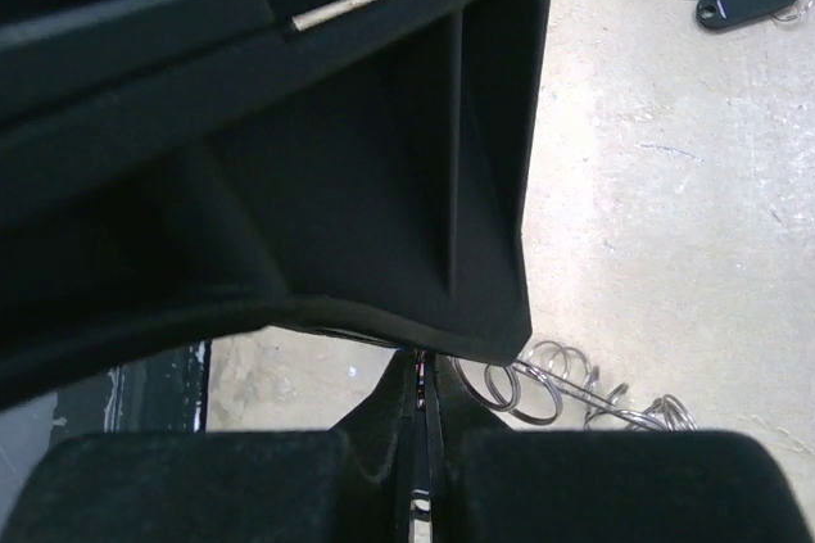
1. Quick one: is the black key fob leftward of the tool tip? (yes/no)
no
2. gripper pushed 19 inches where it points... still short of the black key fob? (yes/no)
no
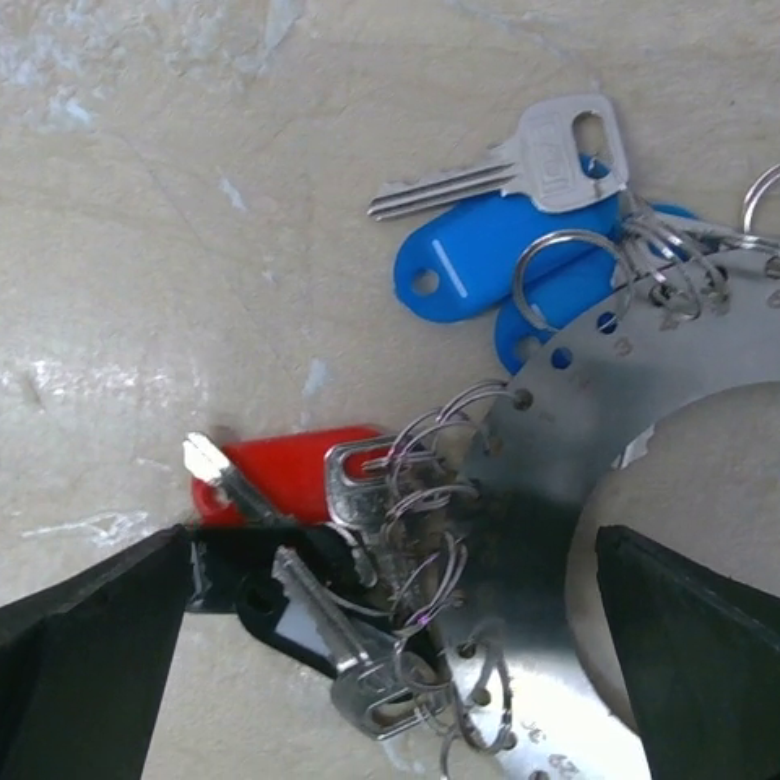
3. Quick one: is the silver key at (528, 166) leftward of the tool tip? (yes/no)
no
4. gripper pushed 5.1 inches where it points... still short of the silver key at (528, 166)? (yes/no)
no
